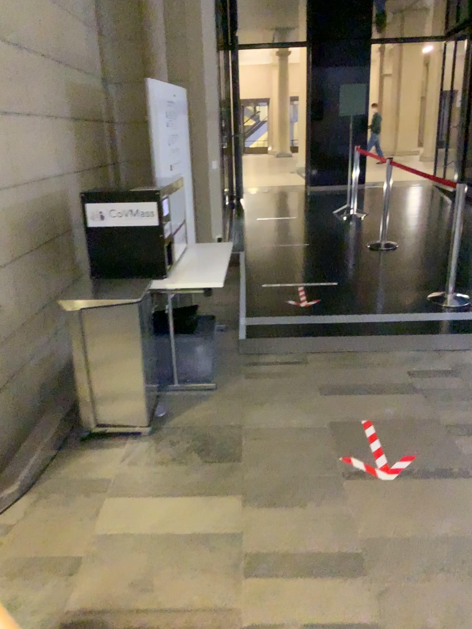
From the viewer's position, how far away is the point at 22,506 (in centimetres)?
225

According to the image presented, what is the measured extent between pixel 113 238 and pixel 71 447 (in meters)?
1.18

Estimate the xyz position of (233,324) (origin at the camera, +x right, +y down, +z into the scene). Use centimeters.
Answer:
(-1, 14, 427)

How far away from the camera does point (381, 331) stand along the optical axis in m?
4.02

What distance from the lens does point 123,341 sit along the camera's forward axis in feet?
8.66

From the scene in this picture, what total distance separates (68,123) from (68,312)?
6.30 ft

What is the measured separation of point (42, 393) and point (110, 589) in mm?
1668

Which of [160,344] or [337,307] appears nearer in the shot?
[160,344]

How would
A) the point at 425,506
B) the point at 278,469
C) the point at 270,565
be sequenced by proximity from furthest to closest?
the point at 278,469, the point at 425,506, the point at 270,565

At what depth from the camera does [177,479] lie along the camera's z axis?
241cm

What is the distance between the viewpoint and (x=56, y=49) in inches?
142

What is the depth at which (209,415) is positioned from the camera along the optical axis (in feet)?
9.71

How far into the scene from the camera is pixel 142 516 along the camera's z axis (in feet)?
7.14

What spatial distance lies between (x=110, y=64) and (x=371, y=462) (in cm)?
402

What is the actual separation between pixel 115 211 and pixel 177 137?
1.82m

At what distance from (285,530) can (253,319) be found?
2318mm

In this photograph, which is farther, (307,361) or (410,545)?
(307,361)

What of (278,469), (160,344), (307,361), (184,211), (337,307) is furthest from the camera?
(184,211)

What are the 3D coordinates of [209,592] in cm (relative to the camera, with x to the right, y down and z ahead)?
(-9, 98, 180)

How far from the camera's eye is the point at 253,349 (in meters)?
3.82

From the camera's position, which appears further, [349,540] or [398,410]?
[398,410]

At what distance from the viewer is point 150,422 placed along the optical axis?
2861 mm

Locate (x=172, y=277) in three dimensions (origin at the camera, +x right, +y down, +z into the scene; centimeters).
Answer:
(-37, -18, 307)
